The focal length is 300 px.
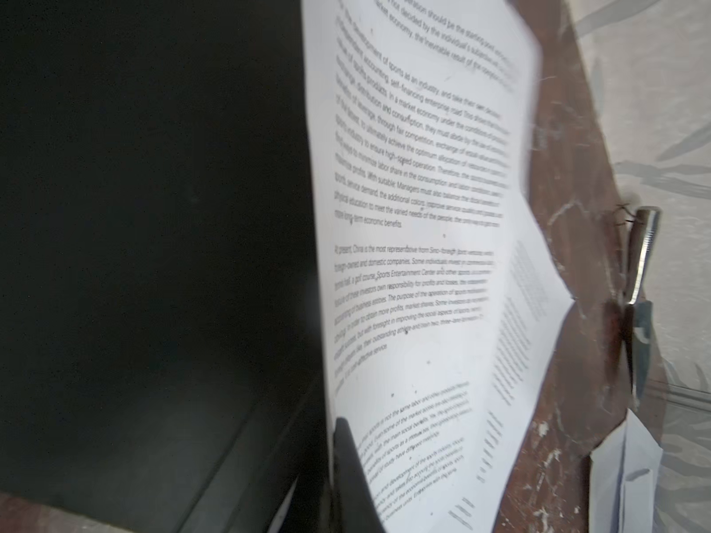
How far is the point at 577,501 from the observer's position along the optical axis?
398 millimetres

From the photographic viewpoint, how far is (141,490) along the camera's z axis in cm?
10.7

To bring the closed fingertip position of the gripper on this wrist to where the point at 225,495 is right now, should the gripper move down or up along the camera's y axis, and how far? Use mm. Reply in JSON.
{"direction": "down", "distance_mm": 43}

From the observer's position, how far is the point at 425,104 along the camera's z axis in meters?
0.169

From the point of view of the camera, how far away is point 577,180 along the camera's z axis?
0.387 meters

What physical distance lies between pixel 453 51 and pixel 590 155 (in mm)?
338

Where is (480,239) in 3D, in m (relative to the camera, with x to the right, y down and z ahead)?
(0.096, -0.020, 0.240)

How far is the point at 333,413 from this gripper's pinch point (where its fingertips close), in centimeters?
6.6

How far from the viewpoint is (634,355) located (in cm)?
49.5

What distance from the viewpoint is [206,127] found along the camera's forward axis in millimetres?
119

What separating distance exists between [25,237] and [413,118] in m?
0.168

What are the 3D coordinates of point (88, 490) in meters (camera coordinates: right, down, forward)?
(-0.094, 0.073, 0.097)

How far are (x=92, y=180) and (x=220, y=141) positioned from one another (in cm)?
4.8

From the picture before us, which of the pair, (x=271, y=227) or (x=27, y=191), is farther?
(x=271, y=227)

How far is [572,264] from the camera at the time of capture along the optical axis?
1.246 ft

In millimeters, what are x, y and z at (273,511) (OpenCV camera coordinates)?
(-40, 110, 141)

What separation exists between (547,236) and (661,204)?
1.080ft

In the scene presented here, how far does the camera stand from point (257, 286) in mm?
134

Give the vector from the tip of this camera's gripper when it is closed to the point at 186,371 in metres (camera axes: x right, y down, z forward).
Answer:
(-0.060, -0.011, 0.022)

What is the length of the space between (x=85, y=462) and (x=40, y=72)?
123 mm

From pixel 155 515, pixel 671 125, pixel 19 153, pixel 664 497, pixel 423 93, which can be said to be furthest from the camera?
pixel 664 497

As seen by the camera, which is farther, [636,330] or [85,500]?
[636,330]

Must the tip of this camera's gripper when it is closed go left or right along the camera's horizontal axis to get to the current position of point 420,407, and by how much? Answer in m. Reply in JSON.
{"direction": "right", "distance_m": 0.050}

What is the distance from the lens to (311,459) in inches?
2.93

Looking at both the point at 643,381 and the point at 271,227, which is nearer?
the point at 271,227

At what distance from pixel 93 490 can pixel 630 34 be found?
61.4 centimetres

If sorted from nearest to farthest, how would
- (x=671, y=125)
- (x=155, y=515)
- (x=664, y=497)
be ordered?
(x=155, y=515), (x=671, y=125), (x=664, y=497)
